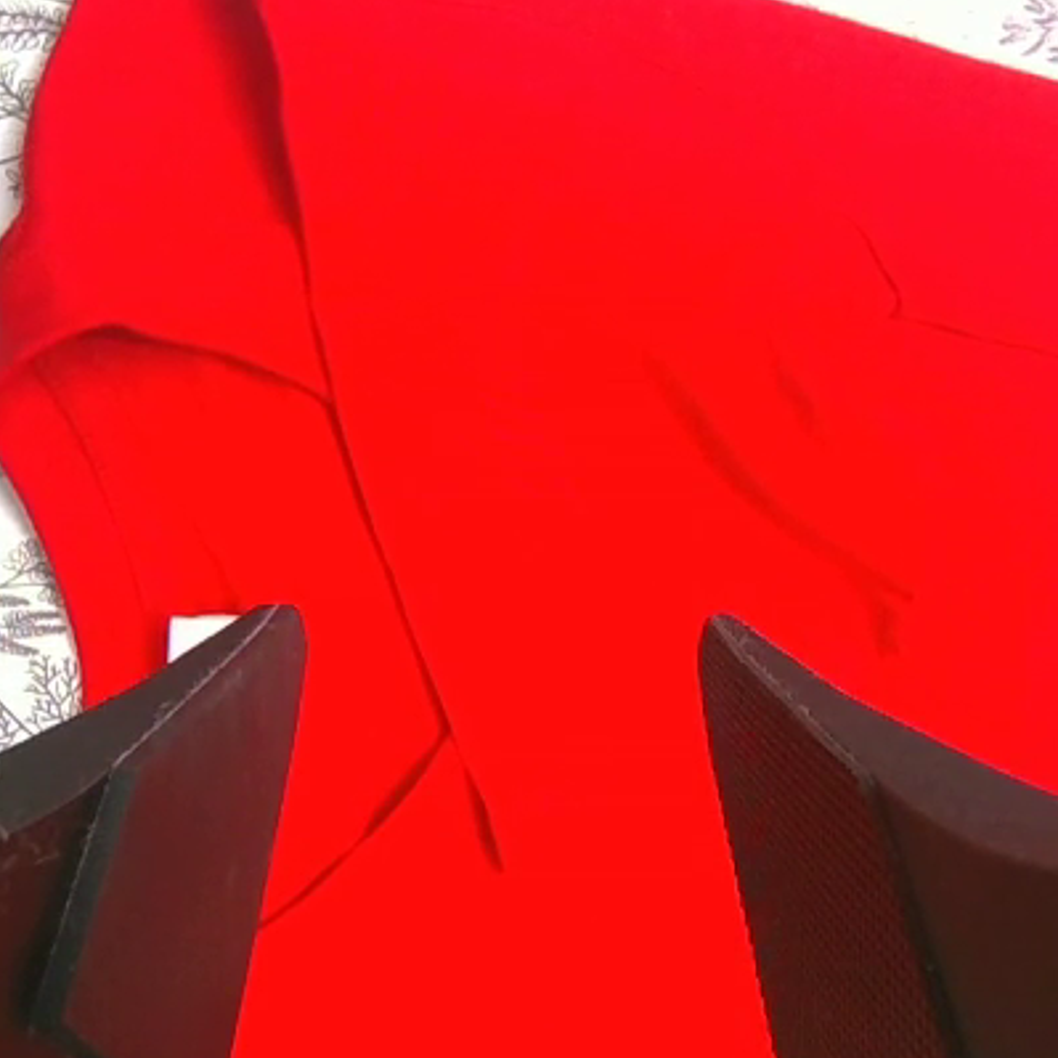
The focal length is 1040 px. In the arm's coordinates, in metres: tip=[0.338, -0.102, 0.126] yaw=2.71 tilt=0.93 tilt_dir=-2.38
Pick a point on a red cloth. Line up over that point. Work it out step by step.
Red cloth: at (507, 298)
Where the gripper would land: (299, 570)
Gap right in the image: about 0.051 m
Gap up in the image: about 0.066 m
Image right, in the arm's axes = (cos(yaw), sin(yaw)) = (cos(2.71), sin(2.71)) = (-0.908, 0.418)
Image up, in the arm's axes = (-sin(yaw), cos(yaw)) = (-0.418, -0.908)
Move = gap right * image right + gap up * image up = 0.051 * (-0.908, 0.418) + 0.066 * (-0.418, -0.908) = (-0.074, -0.039) m
Goal = tip + move = (0.338, -0.102) + (-0.074, -0.039) = (0.264, -0.141) m
Length of the move = sqrt((-0.074)^2 + (-0.039)^2) = 0.084 m
Lined up before the move (within 0.02 m)? 0.084 >= 0.02, so no
